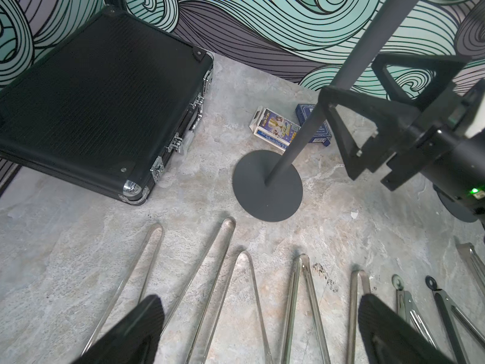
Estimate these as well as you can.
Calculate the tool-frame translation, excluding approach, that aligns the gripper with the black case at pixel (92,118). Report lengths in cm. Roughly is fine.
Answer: 24cm to the left, then 4cm up
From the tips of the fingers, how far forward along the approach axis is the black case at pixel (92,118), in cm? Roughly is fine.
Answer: 24cm
